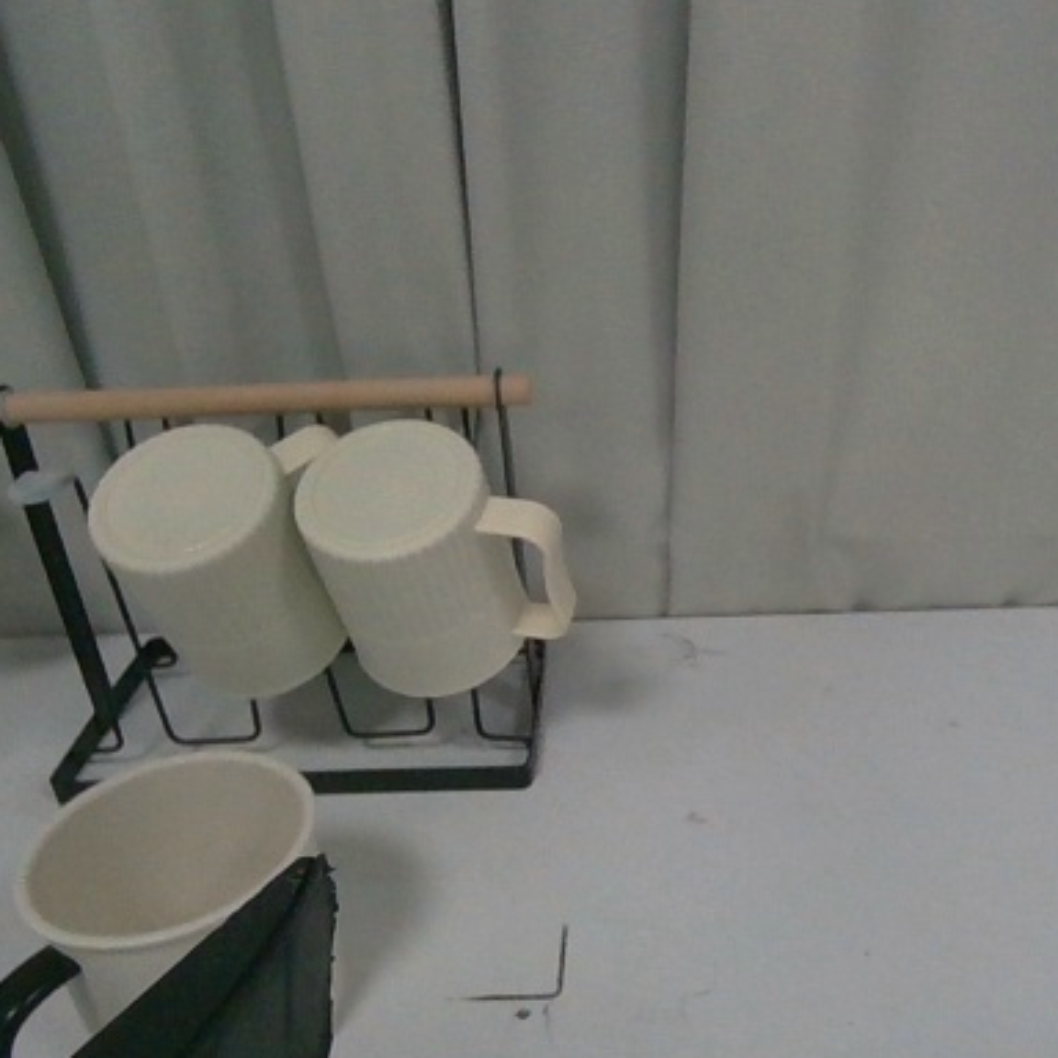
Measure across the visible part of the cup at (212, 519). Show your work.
True span ≈ 11.4 cm
Endpoints: (209, 424), (220, 689)
Span in the image = √((220 - 209)² + (689 - 424)²) = 265 px
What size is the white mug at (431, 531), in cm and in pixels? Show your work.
True span ≈ 11.5 cm
Endpoints: (380, 423), (496, 670)
Span in the image = √((496 - 380)² + (670 - 423)²) = 273 px
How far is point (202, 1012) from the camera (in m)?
0.08
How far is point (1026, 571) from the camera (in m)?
0.62
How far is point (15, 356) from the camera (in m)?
0.53
